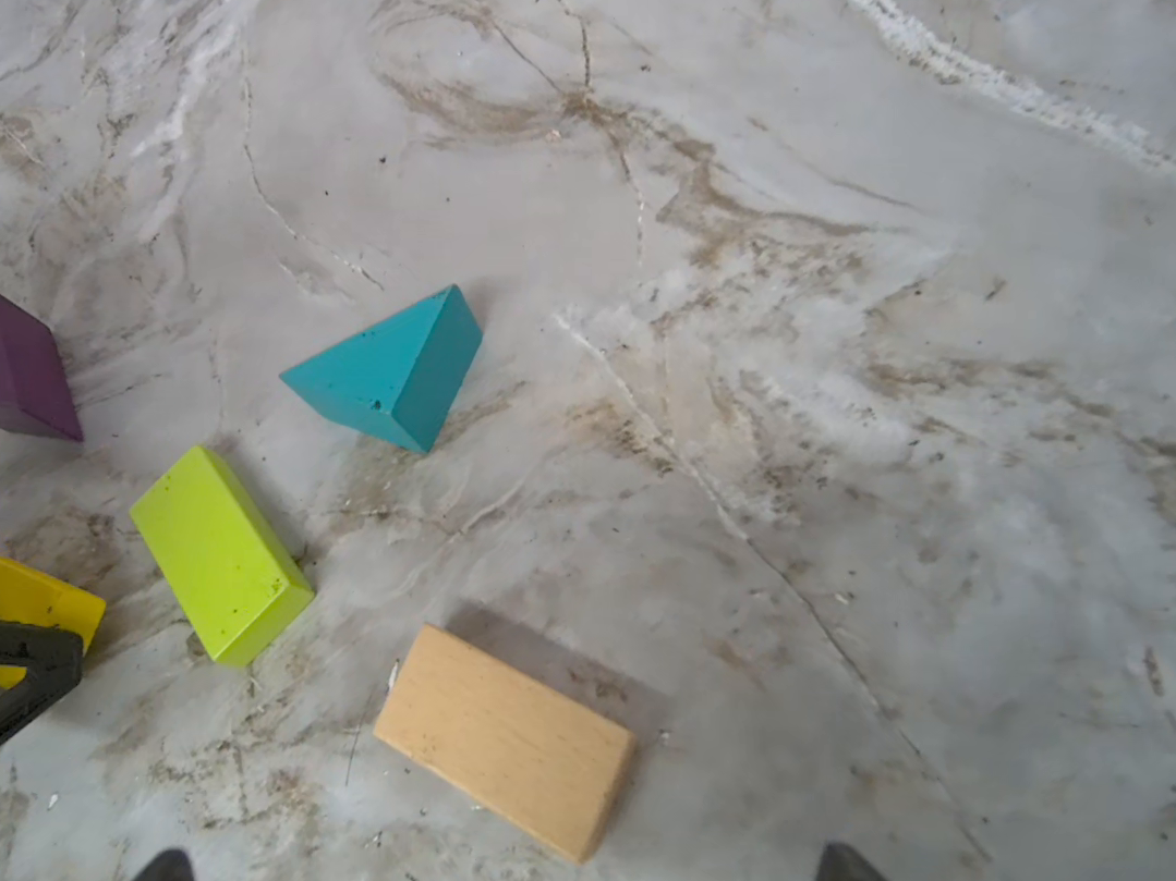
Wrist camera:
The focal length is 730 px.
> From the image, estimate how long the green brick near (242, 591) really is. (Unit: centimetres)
6.1
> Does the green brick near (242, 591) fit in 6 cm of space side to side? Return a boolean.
True
